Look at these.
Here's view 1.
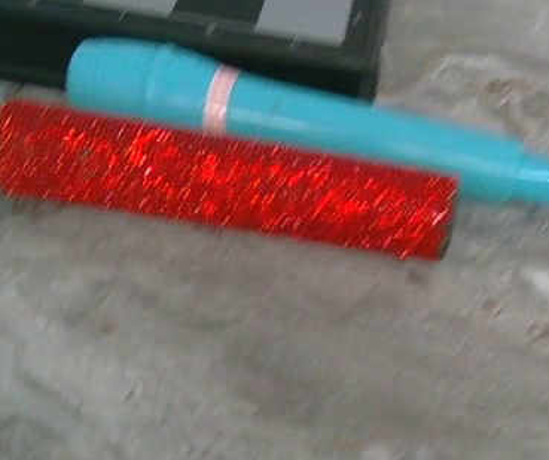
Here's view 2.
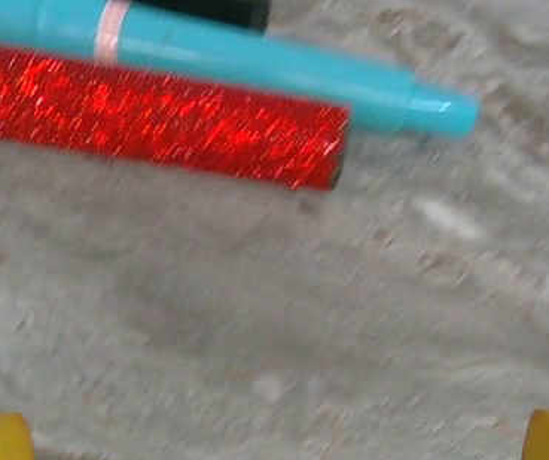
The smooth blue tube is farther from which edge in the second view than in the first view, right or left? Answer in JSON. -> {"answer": "right"}
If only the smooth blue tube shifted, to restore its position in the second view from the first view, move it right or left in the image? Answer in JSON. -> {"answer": "left"}
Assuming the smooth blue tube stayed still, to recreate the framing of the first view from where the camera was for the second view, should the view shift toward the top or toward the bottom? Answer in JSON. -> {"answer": "toward the top"}
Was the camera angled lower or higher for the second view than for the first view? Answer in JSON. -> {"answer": "lower"}
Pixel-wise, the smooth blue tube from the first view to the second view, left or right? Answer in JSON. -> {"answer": "left"}
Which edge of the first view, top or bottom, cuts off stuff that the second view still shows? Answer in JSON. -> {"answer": "bottom"}
